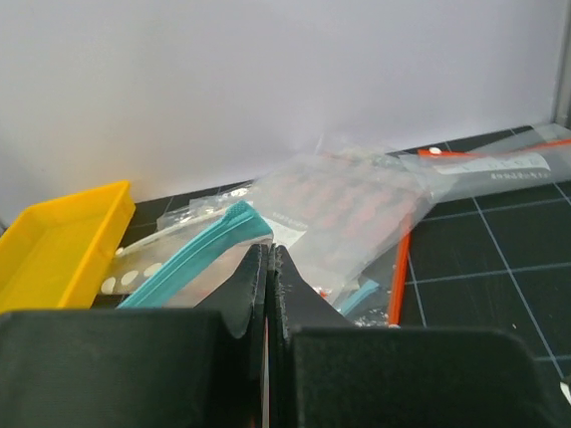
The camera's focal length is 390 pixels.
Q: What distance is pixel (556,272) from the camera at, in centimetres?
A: 43.1cm
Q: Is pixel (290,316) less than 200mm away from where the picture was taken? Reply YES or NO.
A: YES
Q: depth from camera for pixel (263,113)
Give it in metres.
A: 0.698m
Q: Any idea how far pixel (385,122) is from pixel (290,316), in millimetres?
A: 663mm
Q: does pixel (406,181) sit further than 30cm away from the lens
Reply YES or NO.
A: YES
